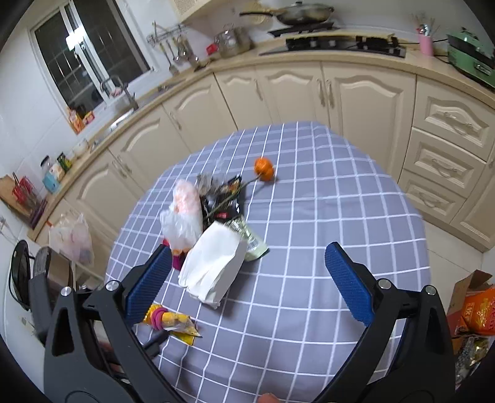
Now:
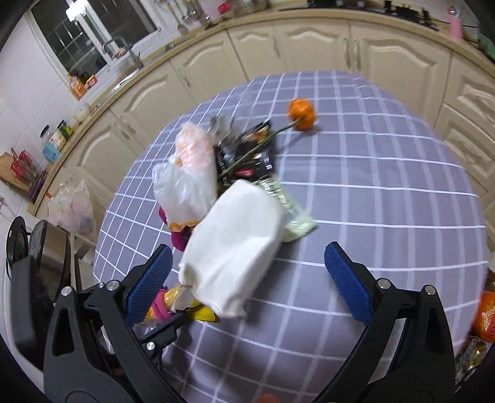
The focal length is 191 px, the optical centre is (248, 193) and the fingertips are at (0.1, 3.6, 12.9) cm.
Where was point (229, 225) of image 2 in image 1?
[208, 249]
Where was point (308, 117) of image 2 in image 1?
[268, 172]
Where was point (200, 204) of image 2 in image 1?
[192, 237]
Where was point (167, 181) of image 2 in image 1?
[170, 222]
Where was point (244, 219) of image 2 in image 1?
[217, 245]
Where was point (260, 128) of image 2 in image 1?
[234, 182]
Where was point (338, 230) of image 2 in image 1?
[286, 252]
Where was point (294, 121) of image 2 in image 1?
[257, 175]
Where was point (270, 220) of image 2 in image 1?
[232, 245]
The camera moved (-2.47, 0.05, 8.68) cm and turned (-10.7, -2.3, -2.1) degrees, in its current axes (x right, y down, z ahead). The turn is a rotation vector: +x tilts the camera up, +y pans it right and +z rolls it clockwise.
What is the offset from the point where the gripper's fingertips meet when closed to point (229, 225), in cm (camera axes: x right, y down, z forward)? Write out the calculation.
Match in image 1: (208, 249)
Lens distortion: too large to triangulate
Depth by eye ≈ 13.1 cm
Right of the camera = (x - centre x) * depth / focal length = (229 - 248) * 13.1 / 191 = -1.3 cm
Down from the camera = (y - centre y) * depth / focal length = (225 - 193) * 13.1 / 191 = 2.2 cm
From the fingertips = (right, down, depth) - fingertips = (-1.3, 2.2, 13.1) - (0.1, 3.6, 12.9) = (-1.4, -1.4, 0.2) cm
Would the fingertips close on that exact spot? maybe
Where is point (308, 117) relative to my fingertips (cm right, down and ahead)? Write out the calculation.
Match in image 1: (268, 172)
Lens distortion: too large to triangulate
Depth by eye ≈ 20.2 cm
Right of the camera ≈ 7.0 cm
Down from the camera ≈ -8.7 cm
From the fingertips = (right, down, depth) - fingertips = (7.0, -8.7, 20.2) - (0.1, 3.6, 12.9) = (6.9, -12.3, 7.3) cm
Would the fingertips close on that exact spot? no
